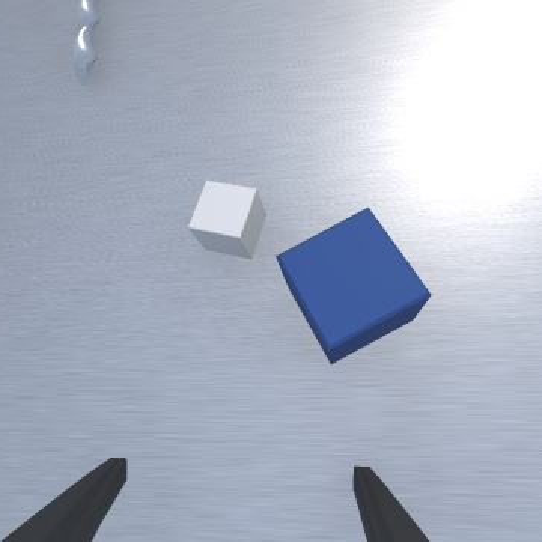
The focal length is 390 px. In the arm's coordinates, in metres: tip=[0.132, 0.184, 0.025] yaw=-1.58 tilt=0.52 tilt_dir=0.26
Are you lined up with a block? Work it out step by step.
Block: pixel (228, 219)
Where the gripper would land: (245, 468)
Gap right in the image: about -0.006 m
Gap up in the image: about 0.075 m
Image right, in the arm's axes = (cos(yaw), sin(yaw)) = (cos(-1.58), sin(-1.58)) = (-0.009, -1.000)
Image up, in the arm's axes = (-sin(yaw), cos(yaw)) = (1.000, -0.009)
Move = gap right * image right + gap up * image up = -0.006 * (-0.009, -1.000) + 0.075 * (1.000, -0.009) = (0.075, 0.005) m
New position = tip + move = (0.132, 0.184) + (0.075, 0.005) = (0.207, 0.189) m
Distance to move = sqrt(0.075^2 + 0.005^2) = 0.075 m
Lined up (within 0.02 m)? 0.075 >= 0.02, so no
